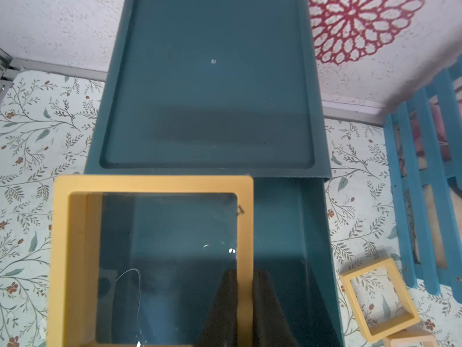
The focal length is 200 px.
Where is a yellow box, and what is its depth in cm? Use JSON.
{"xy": [408, 319], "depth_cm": 30.5}
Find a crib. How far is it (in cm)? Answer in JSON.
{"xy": [412, 183], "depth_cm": 33.0}
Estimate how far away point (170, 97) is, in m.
0.181
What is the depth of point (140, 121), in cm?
17.3
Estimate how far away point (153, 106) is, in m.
0.178
